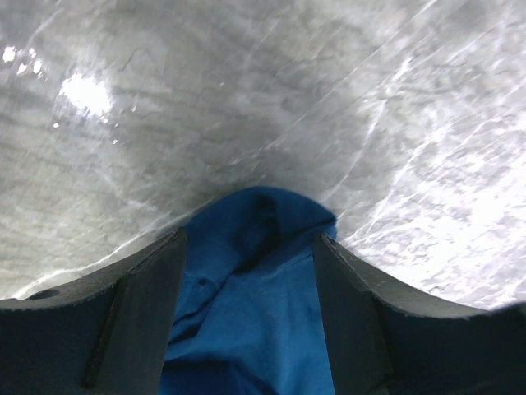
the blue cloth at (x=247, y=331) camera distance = 9in
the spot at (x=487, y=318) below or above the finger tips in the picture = below
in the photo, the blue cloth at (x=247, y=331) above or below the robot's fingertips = below
